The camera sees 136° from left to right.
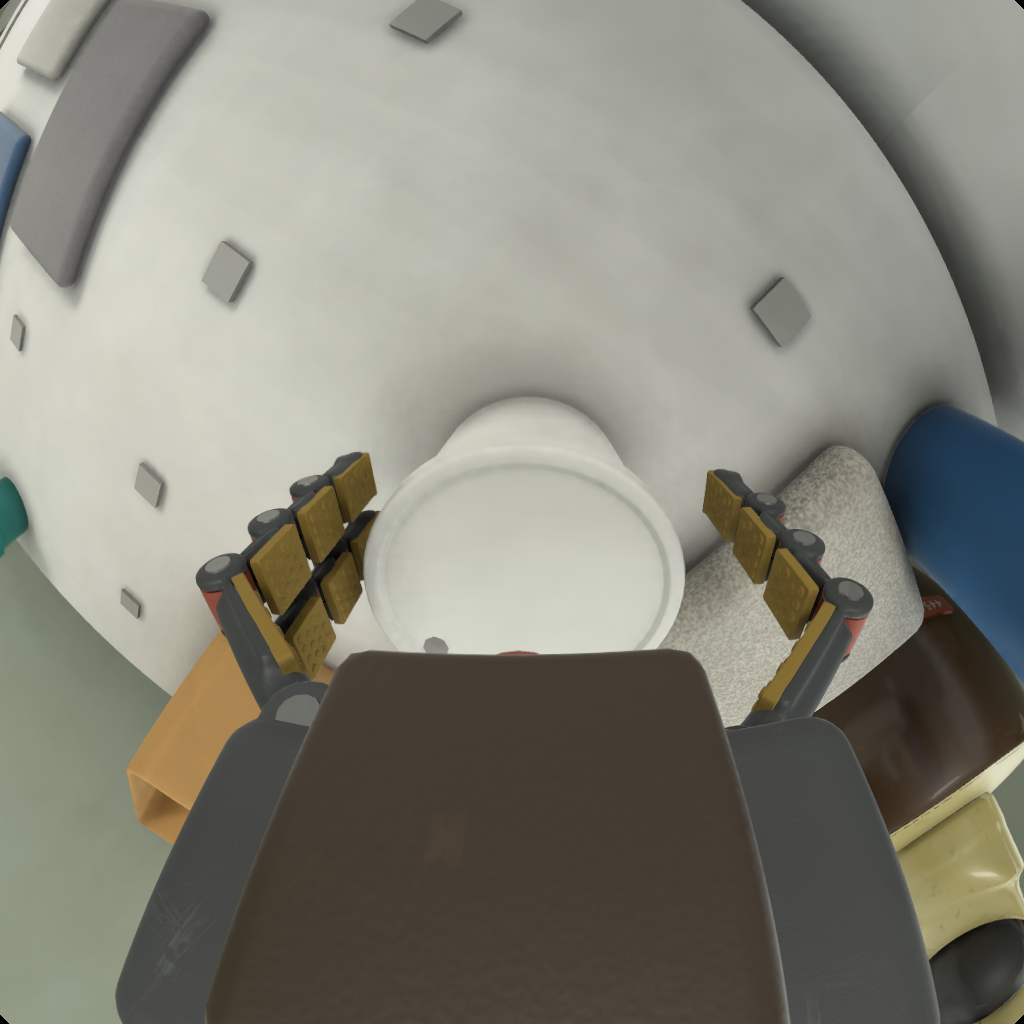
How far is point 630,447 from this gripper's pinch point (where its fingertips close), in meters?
0.061

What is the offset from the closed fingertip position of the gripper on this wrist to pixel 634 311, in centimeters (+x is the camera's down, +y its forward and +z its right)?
(-8.1, 0.2, 4.2)

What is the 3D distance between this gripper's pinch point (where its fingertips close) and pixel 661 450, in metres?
0.073

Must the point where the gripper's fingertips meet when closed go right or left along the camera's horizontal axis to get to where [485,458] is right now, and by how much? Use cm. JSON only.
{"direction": "left", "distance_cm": 1.8}

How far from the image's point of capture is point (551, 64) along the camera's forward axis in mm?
116

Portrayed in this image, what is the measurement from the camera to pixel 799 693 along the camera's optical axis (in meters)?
0.065

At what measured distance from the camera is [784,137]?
119mm

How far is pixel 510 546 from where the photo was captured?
0.413ft

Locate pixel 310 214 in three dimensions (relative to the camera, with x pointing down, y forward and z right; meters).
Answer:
(-0.139, 0.153, -0.094)

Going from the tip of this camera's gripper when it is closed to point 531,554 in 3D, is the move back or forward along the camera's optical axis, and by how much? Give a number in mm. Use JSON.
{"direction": "back", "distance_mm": 42}

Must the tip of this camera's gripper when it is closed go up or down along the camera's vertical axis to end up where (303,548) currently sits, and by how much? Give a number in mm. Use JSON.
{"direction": "down", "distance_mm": 18}

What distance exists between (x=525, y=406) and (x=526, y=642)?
0.300 feet

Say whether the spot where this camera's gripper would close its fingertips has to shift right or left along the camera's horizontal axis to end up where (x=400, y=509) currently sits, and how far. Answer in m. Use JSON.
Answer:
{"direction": "left", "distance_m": 0.043}

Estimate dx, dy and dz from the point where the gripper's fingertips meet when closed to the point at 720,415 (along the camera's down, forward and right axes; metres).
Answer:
(-0.040, 0.021, 0.090)

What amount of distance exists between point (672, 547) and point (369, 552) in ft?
0.300

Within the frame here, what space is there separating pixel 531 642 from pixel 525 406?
0.091 m

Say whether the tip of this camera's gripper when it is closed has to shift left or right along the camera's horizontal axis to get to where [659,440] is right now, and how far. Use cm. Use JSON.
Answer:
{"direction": "right", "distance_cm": 6.0}

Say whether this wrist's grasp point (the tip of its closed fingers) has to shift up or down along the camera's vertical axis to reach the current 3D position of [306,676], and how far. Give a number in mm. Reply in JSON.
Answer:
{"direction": "down", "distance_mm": 37}

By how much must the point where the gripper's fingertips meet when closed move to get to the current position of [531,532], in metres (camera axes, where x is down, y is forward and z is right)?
(0.013, -0.045, -0.006)

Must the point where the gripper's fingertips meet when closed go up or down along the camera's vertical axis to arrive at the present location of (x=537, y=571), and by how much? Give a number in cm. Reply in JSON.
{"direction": "down", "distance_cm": 2.5}
